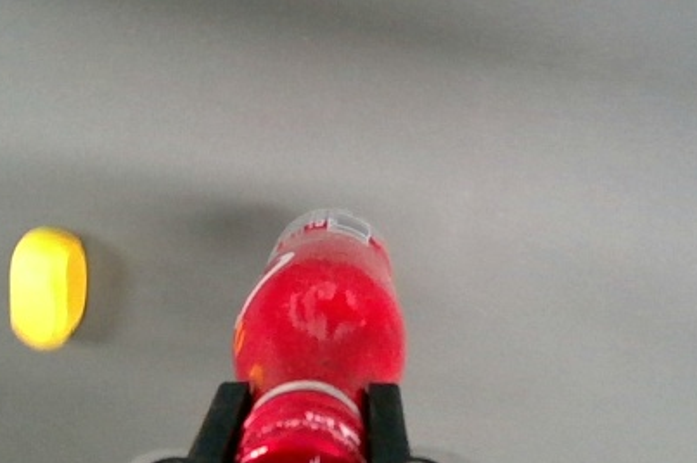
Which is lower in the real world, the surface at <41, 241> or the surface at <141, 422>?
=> The surface at <141, 422>.
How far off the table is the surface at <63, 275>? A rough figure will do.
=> Roughly 37 millimetres.
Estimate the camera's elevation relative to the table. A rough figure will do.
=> Roughly 469 millimetres.
